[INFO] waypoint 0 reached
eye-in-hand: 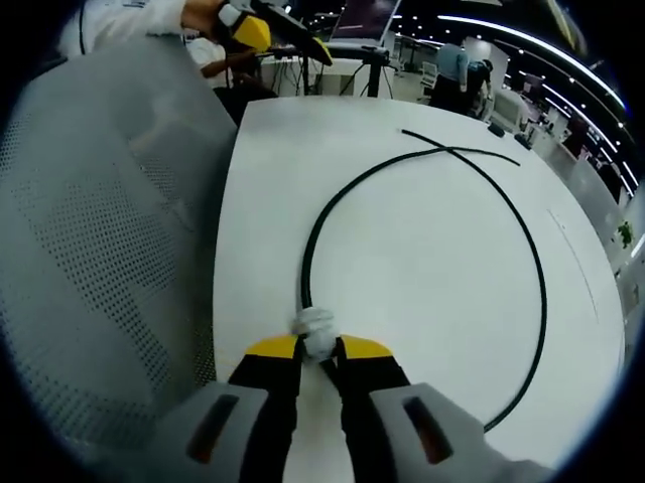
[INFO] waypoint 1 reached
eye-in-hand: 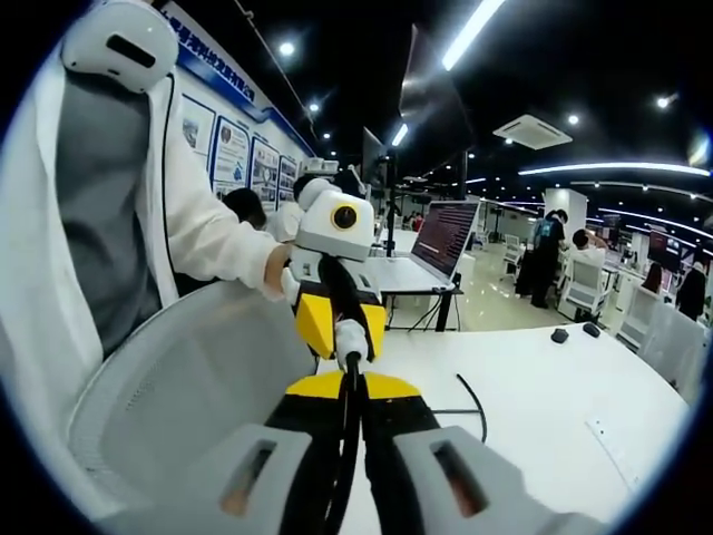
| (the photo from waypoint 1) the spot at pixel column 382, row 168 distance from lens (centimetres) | 158.0 |
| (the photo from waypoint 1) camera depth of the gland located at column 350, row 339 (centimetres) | 13.5 |
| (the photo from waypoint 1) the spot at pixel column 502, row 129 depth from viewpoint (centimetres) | 229.6 |
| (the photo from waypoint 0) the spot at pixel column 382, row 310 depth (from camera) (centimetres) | 13.6 |
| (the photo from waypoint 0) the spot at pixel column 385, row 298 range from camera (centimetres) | 14.1 |
